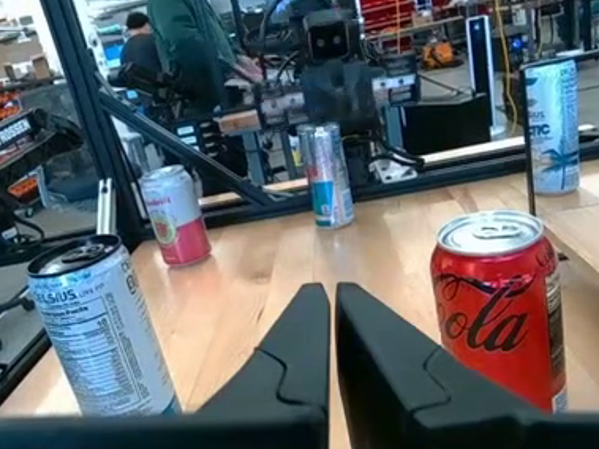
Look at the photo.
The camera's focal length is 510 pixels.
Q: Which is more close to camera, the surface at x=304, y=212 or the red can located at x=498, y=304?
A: red can located at x=498, y=304
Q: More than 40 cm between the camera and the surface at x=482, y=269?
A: no
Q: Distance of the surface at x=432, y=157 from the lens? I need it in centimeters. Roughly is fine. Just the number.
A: 85
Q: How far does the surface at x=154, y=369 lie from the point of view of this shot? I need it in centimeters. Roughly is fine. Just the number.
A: 30
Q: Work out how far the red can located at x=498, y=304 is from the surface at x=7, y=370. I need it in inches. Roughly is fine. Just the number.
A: 18
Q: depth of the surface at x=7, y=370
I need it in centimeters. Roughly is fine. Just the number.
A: 49
